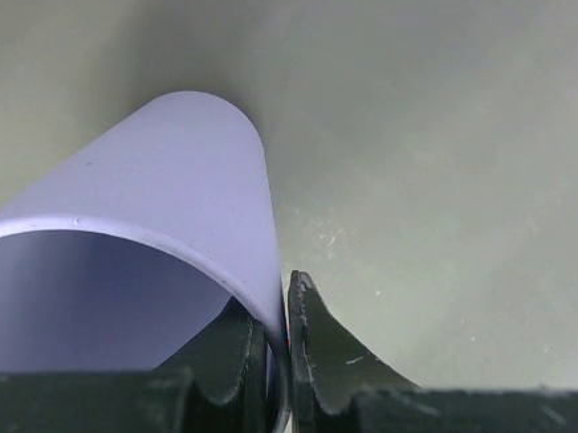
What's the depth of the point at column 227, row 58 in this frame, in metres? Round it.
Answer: The depth is 0.21 m.
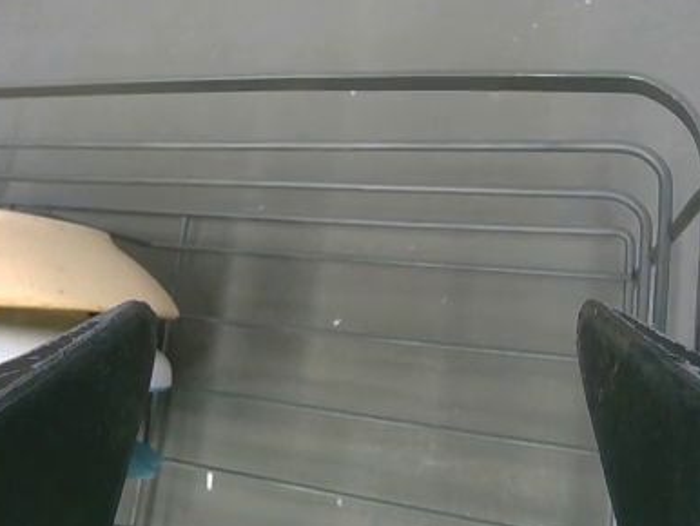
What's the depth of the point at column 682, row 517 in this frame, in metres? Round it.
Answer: The depth is 0.10 m.
